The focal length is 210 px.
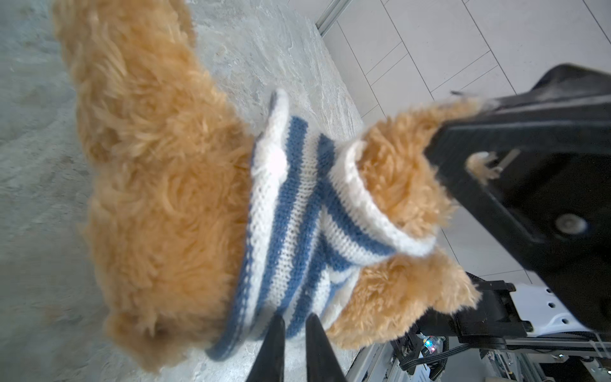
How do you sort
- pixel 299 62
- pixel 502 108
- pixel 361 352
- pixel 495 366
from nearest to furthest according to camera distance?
pixel 502 108 → pixel 361 352 → pixel 299 62 → pixel 495 366

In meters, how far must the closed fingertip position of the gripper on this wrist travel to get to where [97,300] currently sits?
0.147

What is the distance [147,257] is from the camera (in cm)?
7.4

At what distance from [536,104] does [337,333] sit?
4.49 inches

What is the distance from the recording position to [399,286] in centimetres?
10.3

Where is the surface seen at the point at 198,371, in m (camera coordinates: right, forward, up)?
(-0.077, 0.170, -0.125)

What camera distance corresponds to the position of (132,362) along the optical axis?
0.148 m

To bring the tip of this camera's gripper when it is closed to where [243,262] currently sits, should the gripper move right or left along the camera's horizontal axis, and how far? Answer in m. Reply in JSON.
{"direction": "left", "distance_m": 0.017}

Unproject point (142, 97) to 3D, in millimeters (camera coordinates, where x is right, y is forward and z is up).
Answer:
(-56, 79, 37)

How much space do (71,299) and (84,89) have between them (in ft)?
0.443

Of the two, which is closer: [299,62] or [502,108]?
[502,108]

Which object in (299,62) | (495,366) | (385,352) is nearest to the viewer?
(385,352)

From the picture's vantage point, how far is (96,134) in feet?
0.266

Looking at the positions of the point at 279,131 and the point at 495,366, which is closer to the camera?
the point at 279,131

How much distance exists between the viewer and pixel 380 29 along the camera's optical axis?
625 millimetres

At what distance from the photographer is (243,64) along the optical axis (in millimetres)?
356

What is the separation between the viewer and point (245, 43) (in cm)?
38.2

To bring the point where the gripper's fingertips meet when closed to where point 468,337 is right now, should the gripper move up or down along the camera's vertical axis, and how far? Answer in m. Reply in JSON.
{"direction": "down", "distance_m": 0.127}

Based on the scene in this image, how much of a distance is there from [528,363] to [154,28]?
136.1 centimetres

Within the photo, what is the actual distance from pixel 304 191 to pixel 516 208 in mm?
91

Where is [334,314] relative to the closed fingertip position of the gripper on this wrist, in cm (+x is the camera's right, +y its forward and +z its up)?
(1.9, 0.2, 0.4)

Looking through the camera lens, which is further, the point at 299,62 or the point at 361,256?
the point at 299,62

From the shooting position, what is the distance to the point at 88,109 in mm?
81

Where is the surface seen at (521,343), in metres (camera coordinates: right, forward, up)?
(0.297, 0.277, -0.170)

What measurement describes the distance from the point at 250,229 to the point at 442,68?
716 millimetres

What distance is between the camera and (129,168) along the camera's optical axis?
0.077 meters

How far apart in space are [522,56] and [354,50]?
404mm
